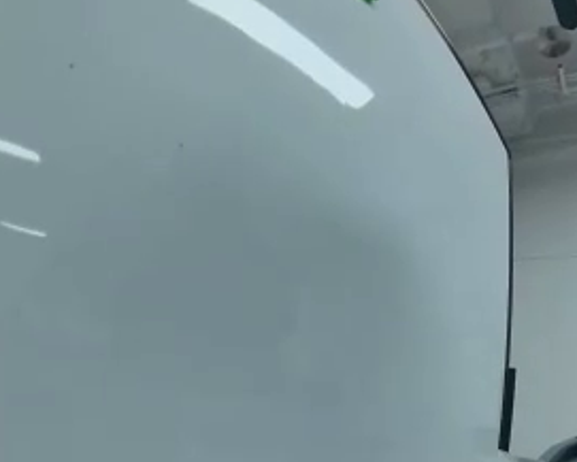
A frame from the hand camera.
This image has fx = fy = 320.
**what depth is pixel 186,269 at**
20.1 cm

**Say which is nearer to the lens: pixel 275,458 or pixel 405,201.**
pixel 275,458

**I want to know how far pixel 147,269 is from the camera.**
18.8 cm

**Depth of pixel 433,448 from the viewer?**
30.8 cm

